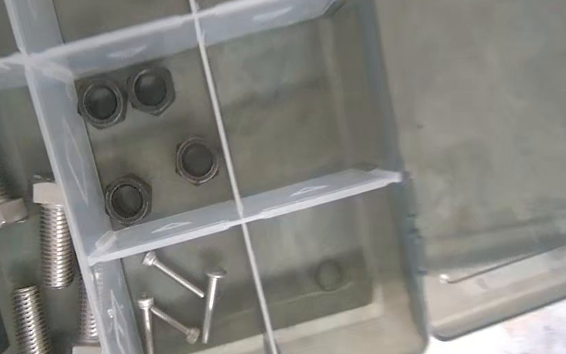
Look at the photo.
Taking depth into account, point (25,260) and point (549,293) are 27 cm apart.
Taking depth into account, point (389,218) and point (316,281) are 5 cm apart.
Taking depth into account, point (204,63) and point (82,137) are 7 cm apart.
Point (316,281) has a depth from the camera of 24 cm.
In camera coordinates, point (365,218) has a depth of 24 cm.
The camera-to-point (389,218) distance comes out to 24 cm.
